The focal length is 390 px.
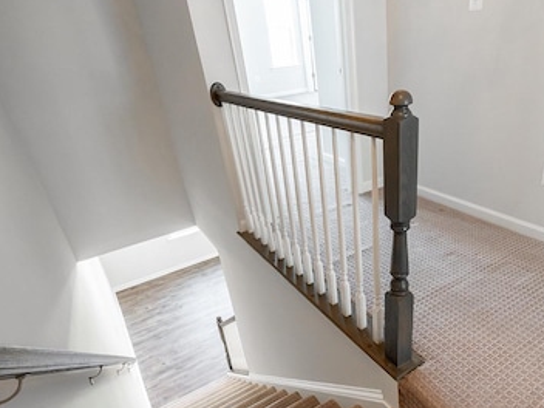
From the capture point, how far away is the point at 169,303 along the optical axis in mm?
5814

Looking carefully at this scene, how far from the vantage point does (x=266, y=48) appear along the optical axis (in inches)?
302

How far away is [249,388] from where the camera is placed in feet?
10.3

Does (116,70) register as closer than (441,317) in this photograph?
No

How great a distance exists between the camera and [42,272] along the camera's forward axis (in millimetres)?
2068

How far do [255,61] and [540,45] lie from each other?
6.42 meters

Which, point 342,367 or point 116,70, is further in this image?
point 116,70

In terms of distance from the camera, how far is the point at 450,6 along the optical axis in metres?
2.06

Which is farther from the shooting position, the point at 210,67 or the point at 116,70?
the point at 116,70

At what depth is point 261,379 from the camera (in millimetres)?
2956

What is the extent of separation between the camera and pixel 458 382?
1.16 metres

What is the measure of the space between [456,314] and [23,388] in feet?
4.85

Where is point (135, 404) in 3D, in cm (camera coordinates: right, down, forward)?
(-101, 155, 315)

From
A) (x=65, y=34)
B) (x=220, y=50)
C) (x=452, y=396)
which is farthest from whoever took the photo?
(x=65, y=34)

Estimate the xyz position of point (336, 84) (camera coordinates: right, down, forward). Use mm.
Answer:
(516, -893, 3023)

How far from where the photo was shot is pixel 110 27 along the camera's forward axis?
266 cm

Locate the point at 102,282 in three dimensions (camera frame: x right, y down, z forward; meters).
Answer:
(-1.55, 0.77, 4.08)

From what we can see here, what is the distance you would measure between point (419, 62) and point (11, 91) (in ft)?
7.67

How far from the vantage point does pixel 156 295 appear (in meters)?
6.02

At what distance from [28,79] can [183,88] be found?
842mm

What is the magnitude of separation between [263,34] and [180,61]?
5.69 meters

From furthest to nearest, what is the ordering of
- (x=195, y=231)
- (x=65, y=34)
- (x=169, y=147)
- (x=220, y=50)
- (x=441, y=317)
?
(x=195, y=231) > (x=169, y=147) > (x=65, y=34) > (x=220, y=50) > (x=441, y=317)

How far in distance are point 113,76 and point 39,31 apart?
1.29 ft
